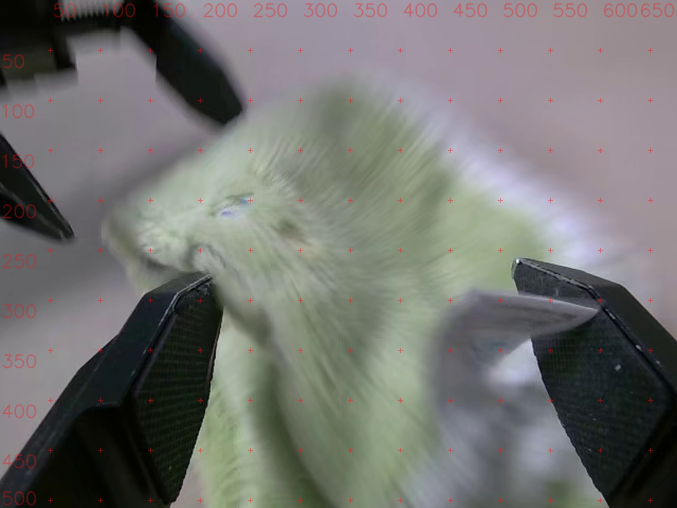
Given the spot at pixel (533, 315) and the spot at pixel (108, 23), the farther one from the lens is the spot at pixel (108, 23).
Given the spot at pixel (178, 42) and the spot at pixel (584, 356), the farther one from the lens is the spot at pixel (178, 42).
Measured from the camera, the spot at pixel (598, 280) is 0.078 meters away.
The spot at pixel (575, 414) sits 0.078 meters from the camera.
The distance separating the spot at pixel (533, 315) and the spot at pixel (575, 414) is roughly 0.020 meters.
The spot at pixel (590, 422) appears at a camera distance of 0.074 meters.
